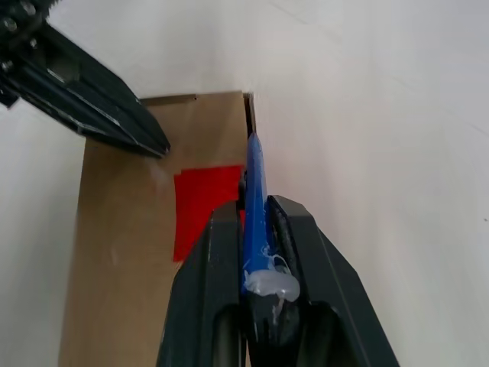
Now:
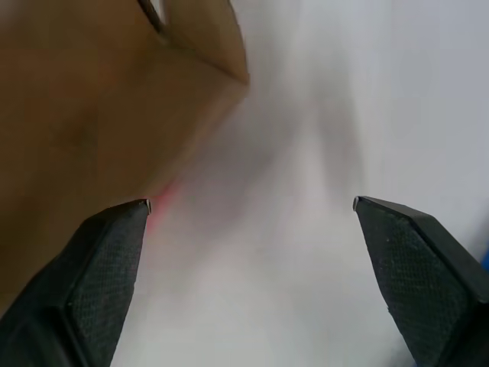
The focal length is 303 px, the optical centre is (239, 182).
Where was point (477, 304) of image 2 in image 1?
on the gripper
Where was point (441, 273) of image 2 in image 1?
on the gripper
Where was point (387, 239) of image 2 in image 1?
on the gripper
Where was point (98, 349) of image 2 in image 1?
on the gripper
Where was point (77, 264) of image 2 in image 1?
on the gripper
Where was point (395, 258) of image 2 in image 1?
on the gripper
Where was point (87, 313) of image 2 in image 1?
on the gripper
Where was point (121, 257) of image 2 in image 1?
on the gripper
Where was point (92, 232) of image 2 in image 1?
on the gripper
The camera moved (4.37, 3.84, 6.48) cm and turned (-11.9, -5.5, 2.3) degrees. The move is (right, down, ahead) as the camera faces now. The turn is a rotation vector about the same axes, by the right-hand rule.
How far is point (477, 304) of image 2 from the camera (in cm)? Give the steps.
Same point in image 1: it moves with the camera, so can't triangulate
Depth by eye ~ 5.5 cm
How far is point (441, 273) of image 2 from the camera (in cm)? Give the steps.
Same point in image 1: it moves with the camera, so can't triangulate
Depth by eye ~ 6.2 cm
